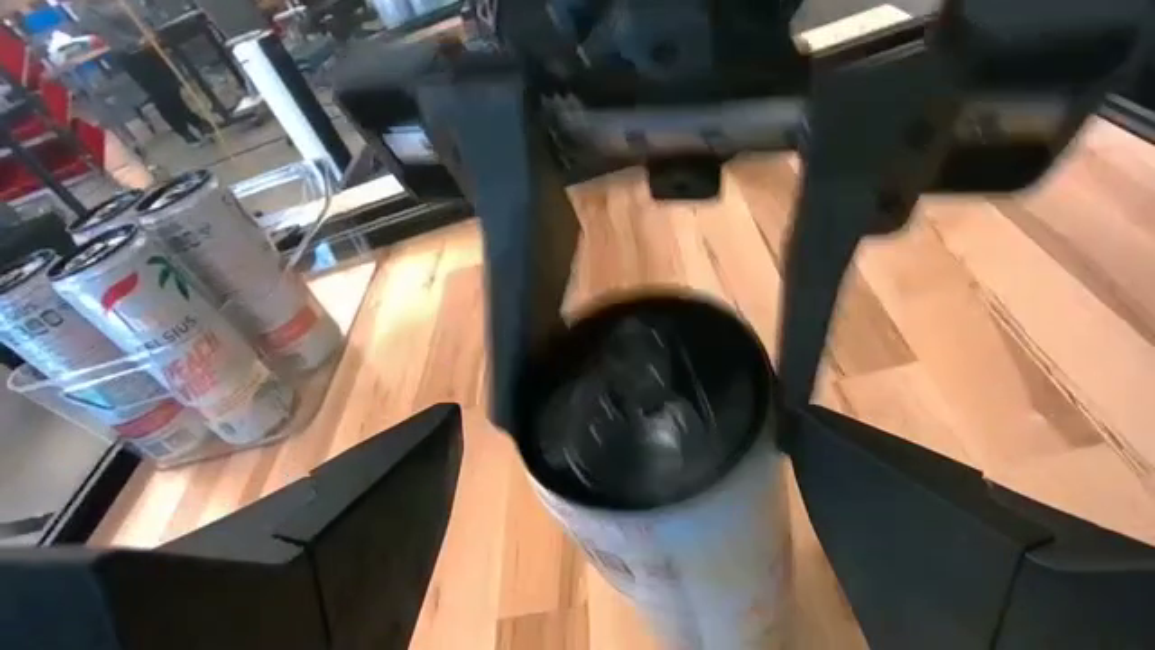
Query: Do you know how wide the soda can at 118,280 is?
Options: 5.4 centimeters | 8.7 centimeters
Result: 5.4 centimeters
Query: What's the z-distance of the soda can at 118,280 from the camera?
Options: 13.4 centimeters | 53.3 centimeters | 21.2 centimeters | 33.6 centimeters
Result: 33.6 centimeters
